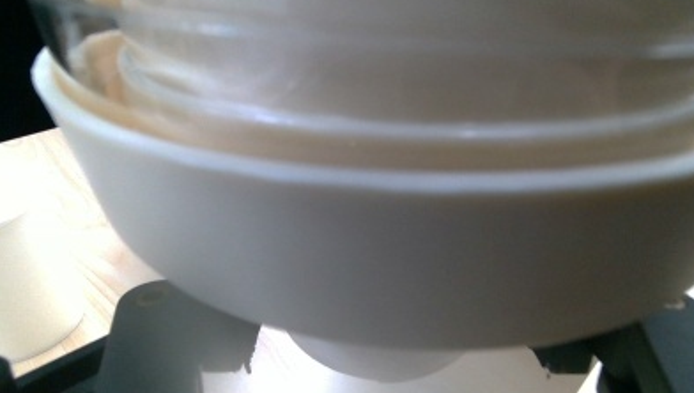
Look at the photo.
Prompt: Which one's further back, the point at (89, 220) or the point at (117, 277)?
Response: point at (89, 220)

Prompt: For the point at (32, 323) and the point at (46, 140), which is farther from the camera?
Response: point at (46, 140)

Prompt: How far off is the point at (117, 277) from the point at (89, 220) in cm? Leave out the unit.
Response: 8.6

